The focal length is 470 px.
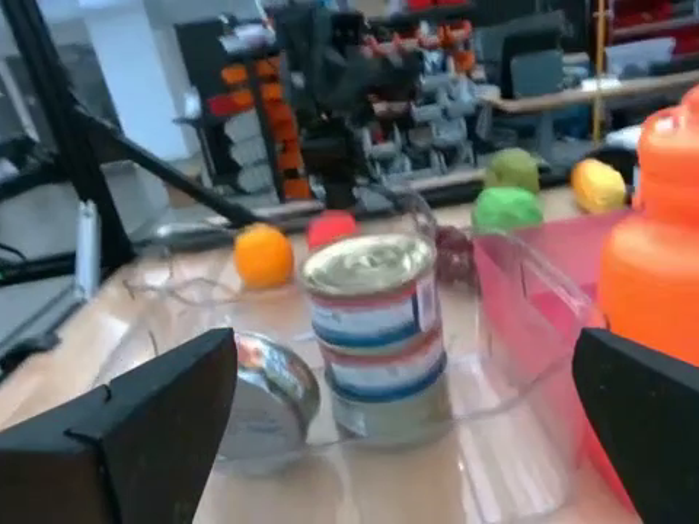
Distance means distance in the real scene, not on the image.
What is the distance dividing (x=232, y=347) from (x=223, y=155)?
3.727 metres

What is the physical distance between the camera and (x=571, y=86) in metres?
2.141

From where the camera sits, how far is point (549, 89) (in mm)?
2105

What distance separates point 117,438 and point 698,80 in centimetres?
264.9

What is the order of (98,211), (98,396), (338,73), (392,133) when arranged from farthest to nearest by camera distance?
(392,133) → (98,211) → (338,73) → (98,396)

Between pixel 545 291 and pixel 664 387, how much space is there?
0.700 ft

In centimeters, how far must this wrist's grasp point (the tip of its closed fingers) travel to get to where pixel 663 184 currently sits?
15.2

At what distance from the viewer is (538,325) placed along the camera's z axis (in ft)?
0.946

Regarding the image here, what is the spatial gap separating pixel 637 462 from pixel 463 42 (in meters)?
2.321

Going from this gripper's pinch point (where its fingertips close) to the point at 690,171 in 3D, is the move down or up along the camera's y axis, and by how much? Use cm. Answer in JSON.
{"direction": "up", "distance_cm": 5.4}

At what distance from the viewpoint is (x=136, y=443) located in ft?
0.222

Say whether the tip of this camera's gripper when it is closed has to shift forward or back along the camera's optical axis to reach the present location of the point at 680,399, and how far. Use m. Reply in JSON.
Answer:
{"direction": "back", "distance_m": 0.035}

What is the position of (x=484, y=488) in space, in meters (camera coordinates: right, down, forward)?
(0.077, 0.129, 0.267)

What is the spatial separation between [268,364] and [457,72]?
212.5 cm

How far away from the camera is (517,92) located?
211.7 centimetres

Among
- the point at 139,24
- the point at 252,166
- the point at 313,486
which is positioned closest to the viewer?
the point at 313,486

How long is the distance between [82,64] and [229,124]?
109.64 inches

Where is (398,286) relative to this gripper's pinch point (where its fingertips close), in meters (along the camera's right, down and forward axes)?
(0.014, -0.005, 0.154)

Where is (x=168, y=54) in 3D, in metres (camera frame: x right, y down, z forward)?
(-1.625, -1.862, 4.261)

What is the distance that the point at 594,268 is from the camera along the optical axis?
437 millimetres

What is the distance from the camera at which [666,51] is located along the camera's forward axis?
210.9 centimetres

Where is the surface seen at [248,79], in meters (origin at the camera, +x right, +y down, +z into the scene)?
(-0.528, -0.956, 2.483)

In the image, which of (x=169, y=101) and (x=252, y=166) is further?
(x=169, y=101)

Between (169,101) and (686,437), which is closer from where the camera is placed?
(686,437)

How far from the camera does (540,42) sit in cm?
204.5

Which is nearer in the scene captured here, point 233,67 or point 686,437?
point 686,437

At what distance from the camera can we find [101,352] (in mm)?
497
